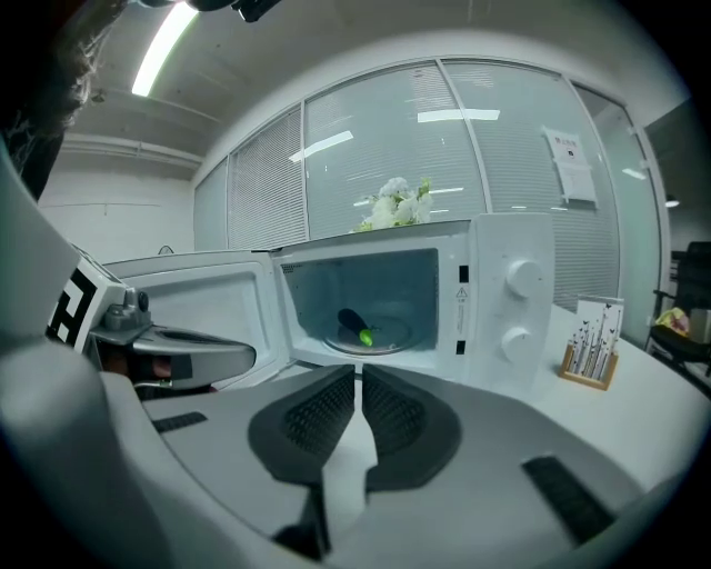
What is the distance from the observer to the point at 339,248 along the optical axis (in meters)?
0.255

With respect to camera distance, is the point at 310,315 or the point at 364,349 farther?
the point at 310,315

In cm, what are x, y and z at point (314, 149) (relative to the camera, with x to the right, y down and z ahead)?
(-28.9, -93.0, 97.3)

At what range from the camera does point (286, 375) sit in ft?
0.993

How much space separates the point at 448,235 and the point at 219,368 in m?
0.274

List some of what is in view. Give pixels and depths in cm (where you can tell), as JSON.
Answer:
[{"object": "microwave", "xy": [507, 299], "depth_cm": 14.8}, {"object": "glass wall", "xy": [443, 122]}]

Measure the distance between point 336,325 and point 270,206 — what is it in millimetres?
1214

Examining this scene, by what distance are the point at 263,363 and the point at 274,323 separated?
80 millimetres

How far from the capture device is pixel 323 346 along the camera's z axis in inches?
13.22

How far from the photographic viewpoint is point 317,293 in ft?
1.481

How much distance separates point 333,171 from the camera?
3.116ft

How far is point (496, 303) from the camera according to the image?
0.512 ft

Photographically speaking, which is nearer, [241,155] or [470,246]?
[470,246]

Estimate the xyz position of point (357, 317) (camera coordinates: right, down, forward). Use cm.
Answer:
(0.2, 7.8, 37.2)

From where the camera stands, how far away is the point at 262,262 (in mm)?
282

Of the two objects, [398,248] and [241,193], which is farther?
[241,193]

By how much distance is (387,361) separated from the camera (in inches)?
10.17

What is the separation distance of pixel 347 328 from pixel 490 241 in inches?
13.17
